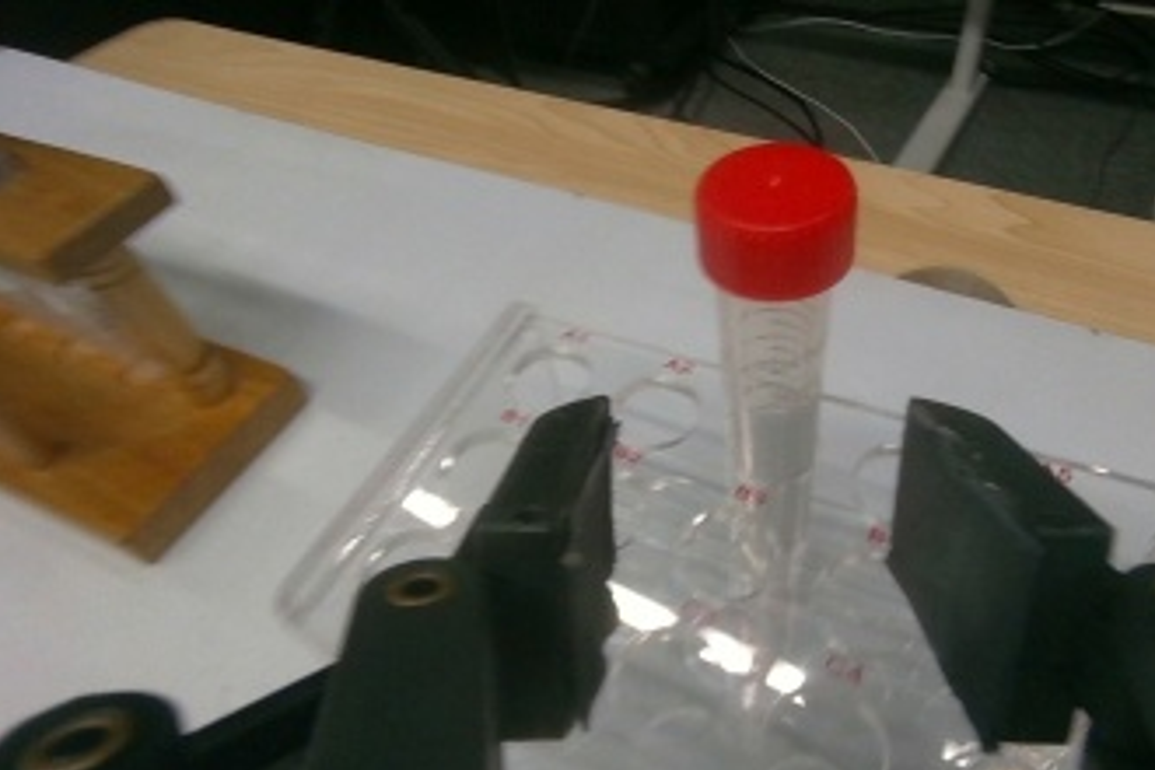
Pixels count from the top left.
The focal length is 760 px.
Q1. From this photo, how wide is the red cap at (778, 190)?
A1. 1.9 centimetres.

Q2. What is the distance between the camera and the red cap at (778, 190)?
A2. 9.4 centimetres.

